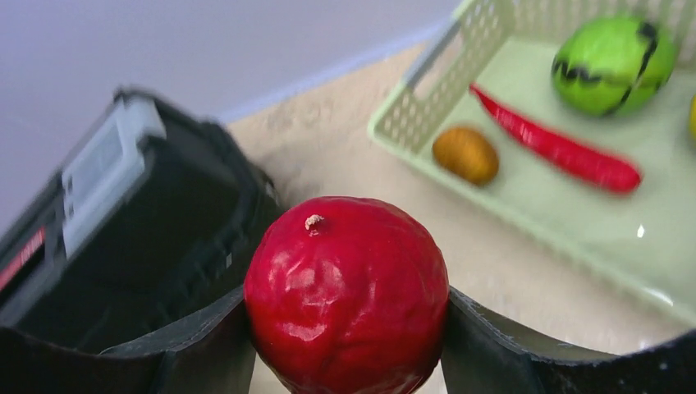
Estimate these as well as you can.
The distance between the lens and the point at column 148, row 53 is 53.0 cm.
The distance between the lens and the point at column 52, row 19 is 48.1 cm.
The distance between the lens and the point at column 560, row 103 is 34.4 cm.
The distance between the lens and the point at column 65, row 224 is 31.4 cm.
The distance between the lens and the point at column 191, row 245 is 32.6 cm.
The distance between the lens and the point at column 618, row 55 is 26.5 cm.
